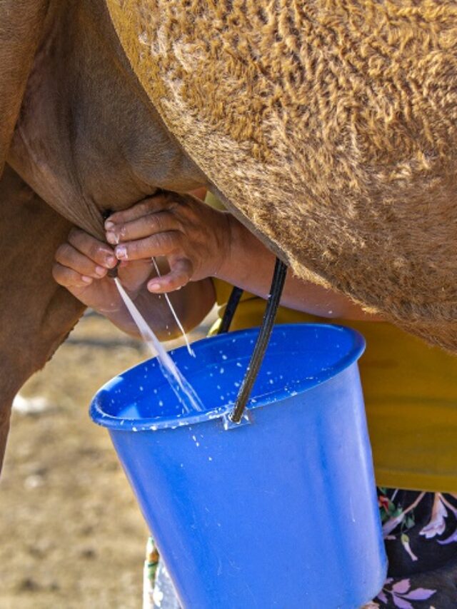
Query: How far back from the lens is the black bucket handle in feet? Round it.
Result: roughly 5ft
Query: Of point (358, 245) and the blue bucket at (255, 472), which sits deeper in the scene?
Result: the blue bucket at (255, 472)
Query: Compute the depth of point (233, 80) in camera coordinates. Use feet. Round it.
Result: roughly 4ft
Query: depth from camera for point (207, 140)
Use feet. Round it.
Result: roughly 4ft
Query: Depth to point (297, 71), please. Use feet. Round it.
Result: roughly 4ft
